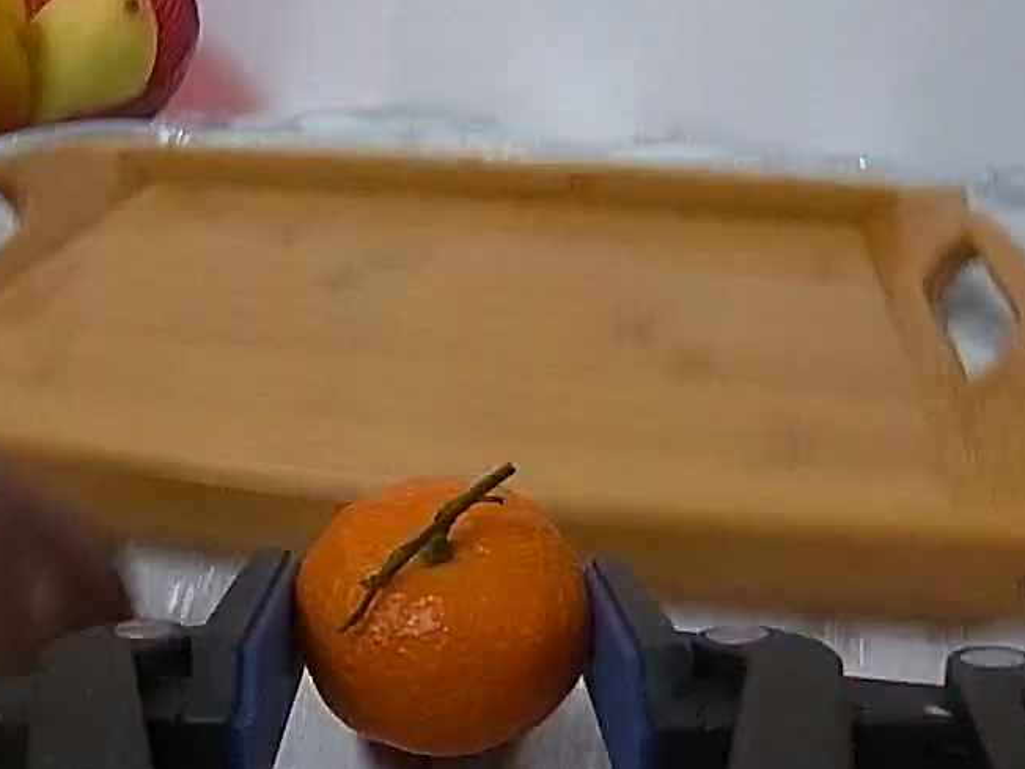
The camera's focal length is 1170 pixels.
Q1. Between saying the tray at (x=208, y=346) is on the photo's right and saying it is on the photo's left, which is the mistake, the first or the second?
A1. the first

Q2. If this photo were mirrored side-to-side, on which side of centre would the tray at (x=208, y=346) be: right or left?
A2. right

